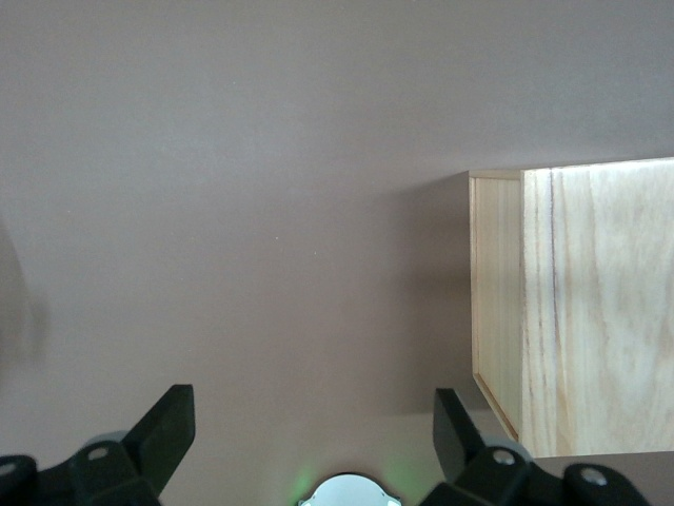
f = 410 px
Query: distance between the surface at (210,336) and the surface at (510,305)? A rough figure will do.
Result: About 482 millimetres.
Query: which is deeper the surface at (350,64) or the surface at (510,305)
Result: The surface at (350,64).
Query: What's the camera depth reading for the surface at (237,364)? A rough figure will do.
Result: About 708 millimetres.
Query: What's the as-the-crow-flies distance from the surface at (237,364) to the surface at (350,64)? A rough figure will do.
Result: About 520 millimetres.
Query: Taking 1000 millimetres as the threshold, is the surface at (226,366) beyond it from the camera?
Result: No.
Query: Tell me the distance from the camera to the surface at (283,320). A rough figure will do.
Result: About 688 millimetres.
